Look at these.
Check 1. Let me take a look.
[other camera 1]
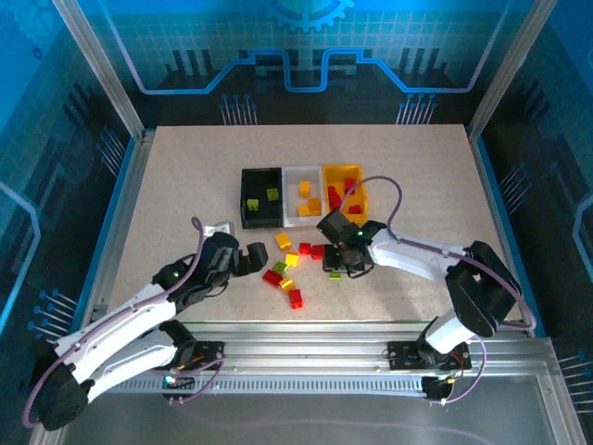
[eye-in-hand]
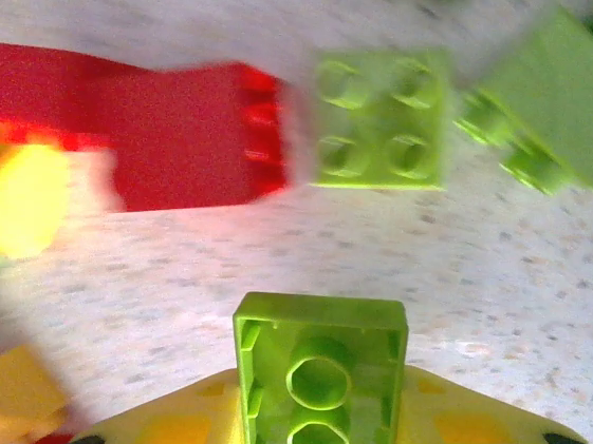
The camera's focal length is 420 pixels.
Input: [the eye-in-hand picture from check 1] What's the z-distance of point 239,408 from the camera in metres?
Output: 0.073 m
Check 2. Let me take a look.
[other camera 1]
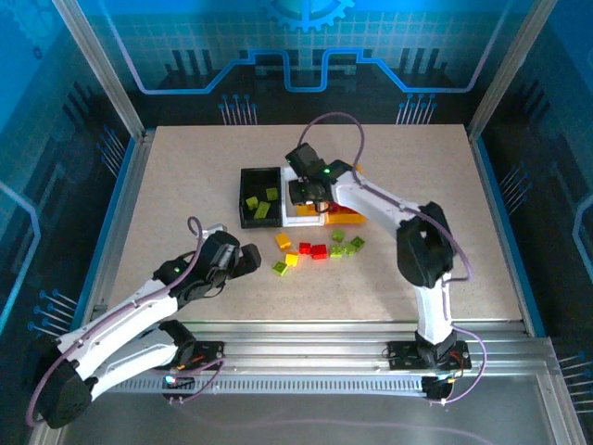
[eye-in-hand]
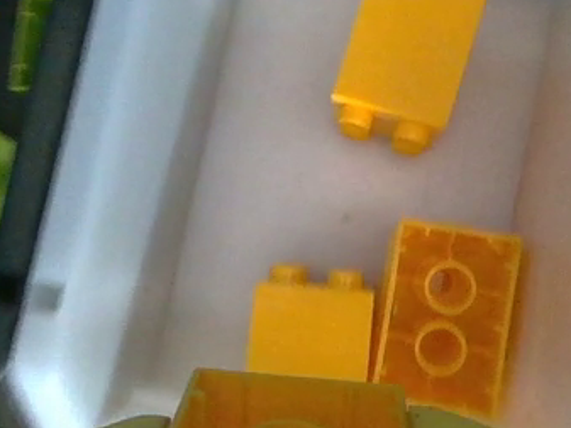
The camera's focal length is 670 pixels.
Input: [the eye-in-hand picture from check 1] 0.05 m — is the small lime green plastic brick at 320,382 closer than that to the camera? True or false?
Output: False
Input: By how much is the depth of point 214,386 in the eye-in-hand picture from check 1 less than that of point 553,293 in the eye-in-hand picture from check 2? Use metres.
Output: 0.072 m
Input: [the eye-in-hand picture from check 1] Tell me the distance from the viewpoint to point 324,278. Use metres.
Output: 0.128 m
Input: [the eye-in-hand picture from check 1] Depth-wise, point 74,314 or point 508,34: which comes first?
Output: Point 508,34
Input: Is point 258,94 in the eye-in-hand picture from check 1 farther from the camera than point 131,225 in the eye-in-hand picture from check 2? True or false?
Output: False
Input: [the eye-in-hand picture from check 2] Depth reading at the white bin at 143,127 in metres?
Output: 0.154 m
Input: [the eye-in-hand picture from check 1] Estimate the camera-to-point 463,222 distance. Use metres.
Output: 0.115 m
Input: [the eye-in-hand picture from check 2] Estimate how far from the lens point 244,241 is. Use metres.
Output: 0.209 m
